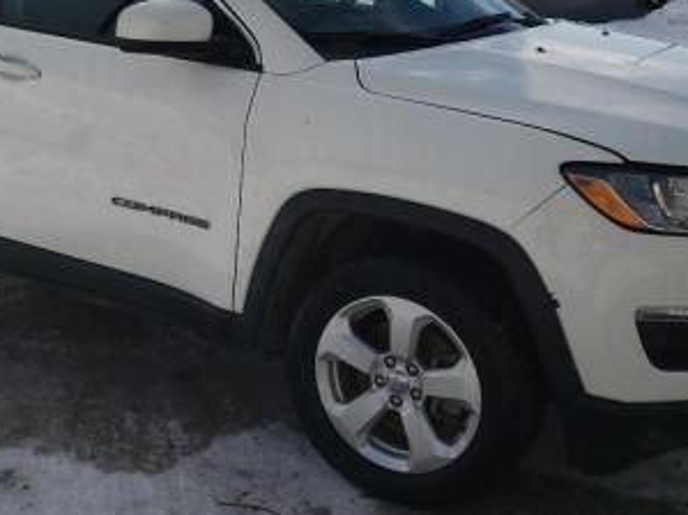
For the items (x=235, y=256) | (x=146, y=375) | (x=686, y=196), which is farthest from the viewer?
(x=146, y=375)

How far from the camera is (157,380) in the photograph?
4.02 meters

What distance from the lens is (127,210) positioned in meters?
3.41

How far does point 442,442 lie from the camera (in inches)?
123

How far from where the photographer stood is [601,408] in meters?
2.84

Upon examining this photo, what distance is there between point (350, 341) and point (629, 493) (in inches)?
39.5

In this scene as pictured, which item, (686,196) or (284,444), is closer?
(686,196)

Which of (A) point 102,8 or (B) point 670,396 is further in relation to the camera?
(A) point 102,8

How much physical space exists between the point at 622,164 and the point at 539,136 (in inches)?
8.3

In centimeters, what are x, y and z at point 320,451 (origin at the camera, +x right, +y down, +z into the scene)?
(-7, 58, 332)

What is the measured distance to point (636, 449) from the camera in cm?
289

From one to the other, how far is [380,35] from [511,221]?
2.80 feet

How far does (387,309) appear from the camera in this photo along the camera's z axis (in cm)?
306

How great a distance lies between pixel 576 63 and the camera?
10.6 feet

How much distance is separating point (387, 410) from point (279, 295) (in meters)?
0.46

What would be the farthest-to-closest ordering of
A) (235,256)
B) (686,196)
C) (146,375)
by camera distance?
(146,375) → (235,256) → (686,196)

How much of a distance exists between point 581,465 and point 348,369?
0.72 meters

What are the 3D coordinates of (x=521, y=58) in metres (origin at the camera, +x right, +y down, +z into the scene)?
(0.52, -0.59, 3.22)

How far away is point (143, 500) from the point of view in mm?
3227

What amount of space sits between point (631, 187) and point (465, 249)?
1.65 feet

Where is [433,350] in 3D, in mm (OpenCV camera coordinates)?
(251, 261, 3113)

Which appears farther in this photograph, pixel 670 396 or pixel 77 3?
pixel 77 3

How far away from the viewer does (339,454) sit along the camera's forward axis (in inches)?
128
